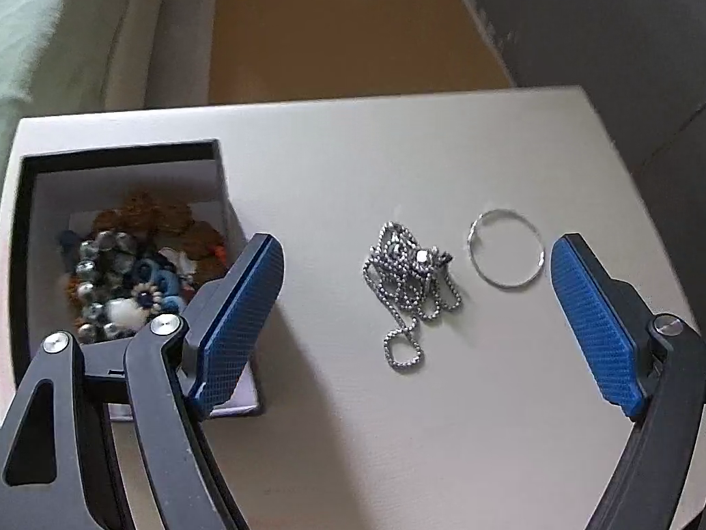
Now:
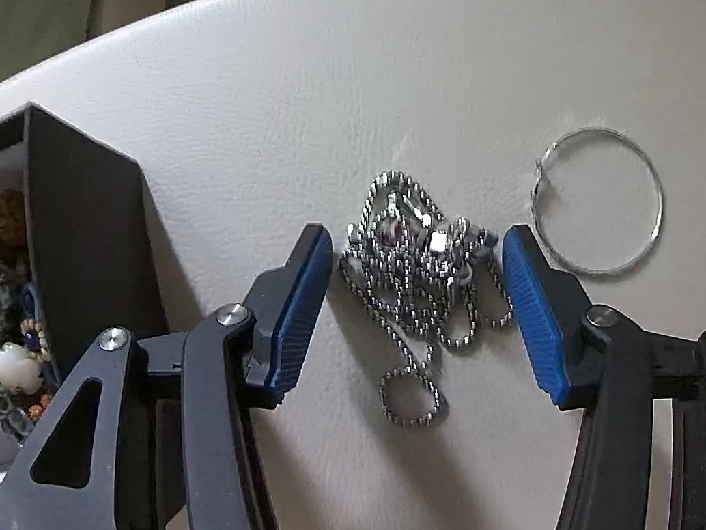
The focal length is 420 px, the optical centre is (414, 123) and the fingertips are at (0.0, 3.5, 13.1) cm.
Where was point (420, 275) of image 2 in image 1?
[411, 274]
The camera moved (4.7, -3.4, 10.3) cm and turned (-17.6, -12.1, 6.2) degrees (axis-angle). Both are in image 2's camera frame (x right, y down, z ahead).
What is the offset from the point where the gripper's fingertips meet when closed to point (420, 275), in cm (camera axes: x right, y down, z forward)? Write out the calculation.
Match in image 1: (411, 274)
Lens distortion: small
Without the rotation = (411, 274) rotated by (17.6, 12.1, -6.2) degrees = (508, 135)
Shift in y = 135 - 275 = -140 px
Pixels from centre = 135 - 123 = 12 px
Depth = (focal length · move down - pixels from centre · move ahead) / shift = (420 · (-3.4) - 12 · 10.3) / (-140) = (-1428 - 123.6) / (-140) = -1551.6 / (-140) = 11.1 cm
Right of the camera ≈ 0.2 cm
Down from the camera ≈ 4.2 cm
Offset = (right, down, depth) - fingertips = (0.2, 4.2, 11.1) - (0.0, 3.5, 13.1) = (0.2, 0.7, -2.0) cm
Between the fingers? yes
